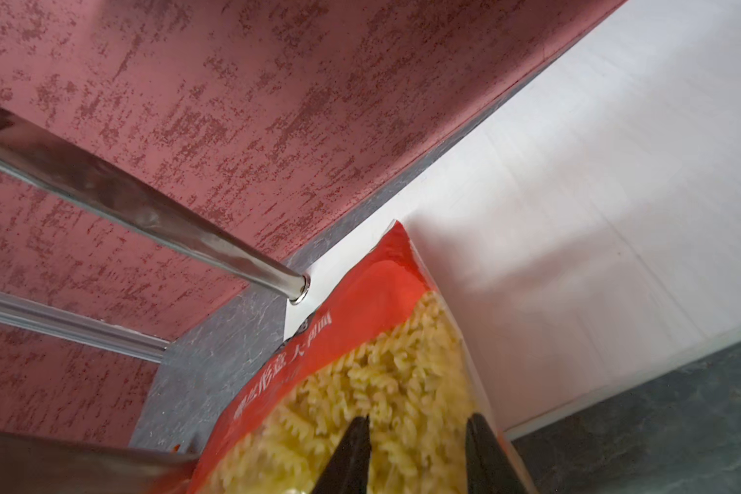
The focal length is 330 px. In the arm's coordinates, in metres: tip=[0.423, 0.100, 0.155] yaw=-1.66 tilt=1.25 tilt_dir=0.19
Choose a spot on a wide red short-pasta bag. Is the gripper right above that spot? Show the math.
Wide red short-pasta bag: at (373, 358)
Where the gripper would land: (575, 479)
Error right in the picture ≈ -0.042 m
Error up in the picture ≈ 0.039 m
Picture right, in the arm's axes = (cos(yaw), sin(yaw)) = (cos(-1.66), sin(-1.66)) = (-0.089, -0.996)
Picture up, in the arm's axes = (-sin(yaw), cos(yaw)) = (0.996, -0.089)
Move = error right × picture right + error up × picture up = -0.042 × (-0.089, -0.996) + 0.039 × (0.996, -0.089) = (0.043, 0.038) m
New position = tip + move = (0.423, 0.100) + (0.043, 0.038) = (0.466, 0.138) m
Distance to move = √(0.043² + 0.038²) = 0.057 m
Lined up (within 0.02 m)? 0.057 ≥ 0.02, so no
